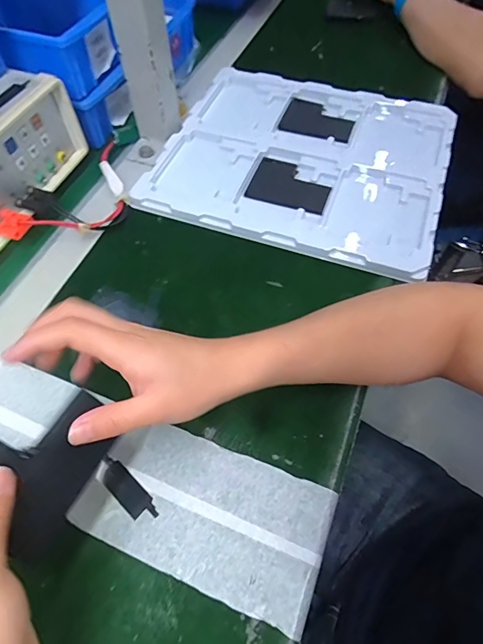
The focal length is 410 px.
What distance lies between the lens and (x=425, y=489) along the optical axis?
19.29 inches

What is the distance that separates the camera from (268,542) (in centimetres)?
28.4

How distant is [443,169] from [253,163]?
21.3 centimetres

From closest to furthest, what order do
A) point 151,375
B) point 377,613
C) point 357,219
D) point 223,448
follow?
point 151,375
point 223,448
point 377,613
point 357,219

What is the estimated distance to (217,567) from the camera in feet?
0.907

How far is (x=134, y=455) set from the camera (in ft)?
1.037

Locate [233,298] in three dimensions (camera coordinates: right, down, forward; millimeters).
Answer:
(-8, -22, 392)

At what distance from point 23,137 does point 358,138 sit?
37.3cm

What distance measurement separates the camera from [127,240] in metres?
0.430

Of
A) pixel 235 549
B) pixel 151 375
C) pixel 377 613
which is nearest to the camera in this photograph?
pixel 151 375

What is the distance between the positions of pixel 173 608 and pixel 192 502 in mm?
64

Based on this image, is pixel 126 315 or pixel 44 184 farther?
pixel 44 184

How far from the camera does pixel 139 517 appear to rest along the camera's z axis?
0.294 meters

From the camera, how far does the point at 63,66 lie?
0.416m

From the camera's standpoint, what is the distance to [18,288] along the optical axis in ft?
1.331

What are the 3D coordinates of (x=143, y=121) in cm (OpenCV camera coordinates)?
(-11.7, -23.8, 48.4)

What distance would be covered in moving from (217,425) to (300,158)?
0.327 metres

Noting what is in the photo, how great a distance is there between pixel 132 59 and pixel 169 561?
461 mm

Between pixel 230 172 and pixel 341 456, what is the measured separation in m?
0.333

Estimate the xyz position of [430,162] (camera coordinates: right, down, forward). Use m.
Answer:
(0.217, -0.183, 0.465)

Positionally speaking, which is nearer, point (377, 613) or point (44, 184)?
point (377, 613)

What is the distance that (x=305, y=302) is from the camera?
1.267 ft
